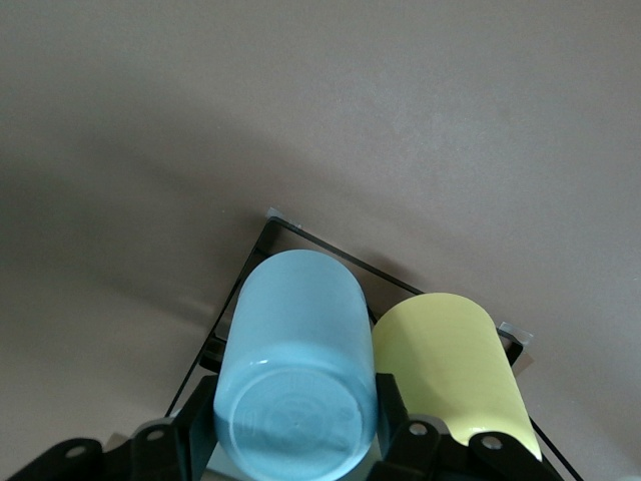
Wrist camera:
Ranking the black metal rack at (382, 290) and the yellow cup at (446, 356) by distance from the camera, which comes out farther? the black metal rack
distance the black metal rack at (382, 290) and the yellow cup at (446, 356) 117mm
